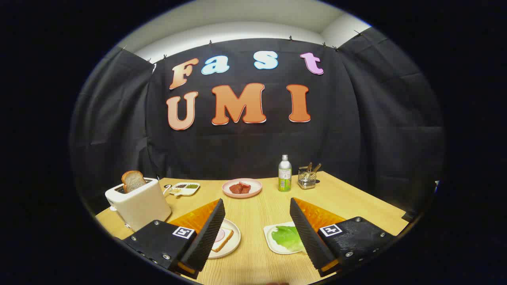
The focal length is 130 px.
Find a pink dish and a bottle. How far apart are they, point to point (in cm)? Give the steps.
Pink dish: pixel (252, 182), depth ~ 69.3 cm
Bottle: pixel (284, 166), depth ~ 56.3 cm
Offset in the image plane ~ 19.1 cm
Depth offset = 69.3 - 56.3 = 13.0 cm
Total distance = sqrt(offset in the image plane**2 + depth offset**2) = sqrt(19.1**2 + 13.0**2) = 23.1 cm
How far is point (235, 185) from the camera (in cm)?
62.8
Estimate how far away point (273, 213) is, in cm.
40.3
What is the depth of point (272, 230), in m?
0.296
